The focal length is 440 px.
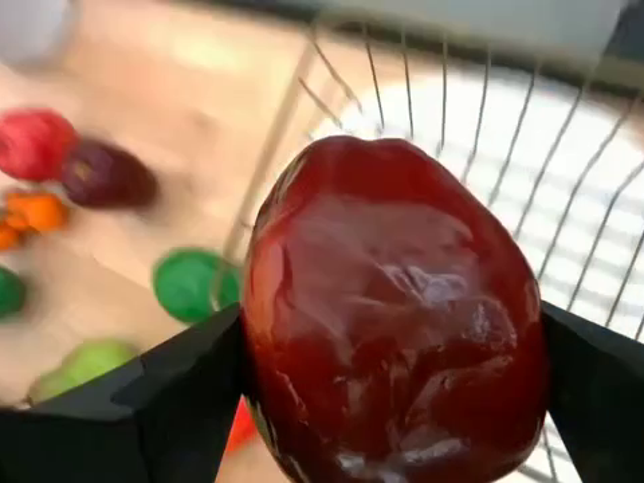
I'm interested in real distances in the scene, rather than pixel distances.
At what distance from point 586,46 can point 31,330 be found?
2.026ft

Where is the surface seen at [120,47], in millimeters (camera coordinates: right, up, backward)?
(-231, 222, -507)

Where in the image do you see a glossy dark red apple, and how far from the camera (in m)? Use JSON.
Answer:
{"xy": [393, 309], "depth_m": 0.075}

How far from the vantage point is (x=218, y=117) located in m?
0.452

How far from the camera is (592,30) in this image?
13.20 inches

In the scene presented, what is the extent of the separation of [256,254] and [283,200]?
13 millimetres

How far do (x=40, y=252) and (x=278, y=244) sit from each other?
0.526 metres

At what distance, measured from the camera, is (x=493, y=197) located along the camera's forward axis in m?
0.350

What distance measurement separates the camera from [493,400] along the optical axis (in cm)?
7.7

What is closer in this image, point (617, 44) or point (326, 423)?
point (326, 423)

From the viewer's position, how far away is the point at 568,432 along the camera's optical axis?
0.275 feet

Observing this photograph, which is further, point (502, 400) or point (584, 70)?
point (584, 70)

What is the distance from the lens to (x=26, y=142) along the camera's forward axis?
44.1 centimetres

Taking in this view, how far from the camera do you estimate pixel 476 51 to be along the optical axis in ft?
1.198

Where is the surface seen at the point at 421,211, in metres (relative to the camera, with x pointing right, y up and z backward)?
(0.020, 0.006, -0.084)

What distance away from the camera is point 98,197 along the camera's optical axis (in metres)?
0.405

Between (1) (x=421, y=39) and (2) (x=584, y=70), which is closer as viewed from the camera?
(2) (x=584, y=70)

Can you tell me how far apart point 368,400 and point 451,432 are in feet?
0.055
